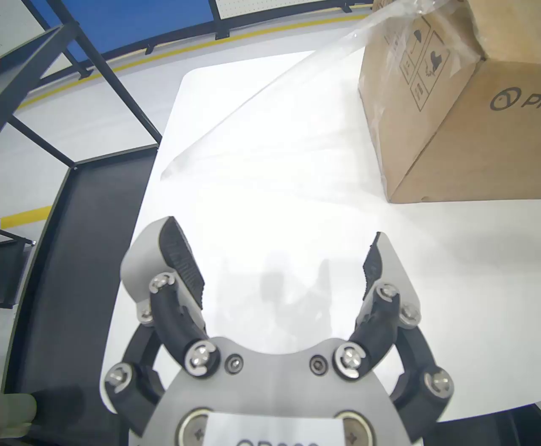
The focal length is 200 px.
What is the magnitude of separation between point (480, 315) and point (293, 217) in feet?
0.706

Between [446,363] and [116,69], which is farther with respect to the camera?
[116,69]

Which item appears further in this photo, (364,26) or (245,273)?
(245,273)

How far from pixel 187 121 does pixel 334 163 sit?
279mm

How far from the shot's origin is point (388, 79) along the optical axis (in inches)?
8.64

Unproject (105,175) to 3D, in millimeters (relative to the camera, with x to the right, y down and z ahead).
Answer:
(-533, -150, 605)

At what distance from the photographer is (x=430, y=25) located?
13.5 centimetres

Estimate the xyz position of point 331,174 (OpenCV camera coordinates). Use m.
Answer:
(0.075, -0.066, 0.273)

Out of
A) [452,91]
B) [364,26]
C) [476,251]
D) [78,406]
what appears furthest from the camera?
[78,406]

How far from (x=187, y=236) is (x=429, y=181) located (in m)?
0.285

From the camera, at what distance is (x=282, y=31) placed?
1.699 meters

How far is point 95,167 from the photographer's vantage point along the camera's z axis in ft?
2.031

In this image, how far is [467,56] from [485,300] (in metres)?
0.217

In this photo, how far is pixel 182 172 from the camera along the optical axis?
31.2cm

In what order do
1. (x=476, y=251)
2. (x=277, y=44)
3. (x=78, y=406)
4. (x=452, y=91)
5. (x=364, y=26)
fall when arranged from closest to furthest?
(x=452, y=91), (x=364, y=26), (x=476, y=251), (x=78, y=406), (x=277, y=44)

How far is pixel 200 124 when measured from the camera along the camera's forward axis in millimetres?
354

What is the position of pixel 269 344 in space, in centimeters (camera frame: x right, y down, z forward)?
(-0.6, 12.1, 19.8)

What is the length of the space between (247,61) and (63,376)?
738 millimetres

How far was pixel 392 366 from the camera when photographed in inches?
6.85

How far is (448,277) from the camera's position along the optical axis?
200mm

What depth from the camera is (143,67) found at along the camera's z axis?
168.6 cm

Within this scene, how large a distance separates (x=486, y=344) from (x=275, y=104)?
16.53 inches

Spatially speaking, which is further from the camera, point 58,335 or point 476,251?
point 58,335
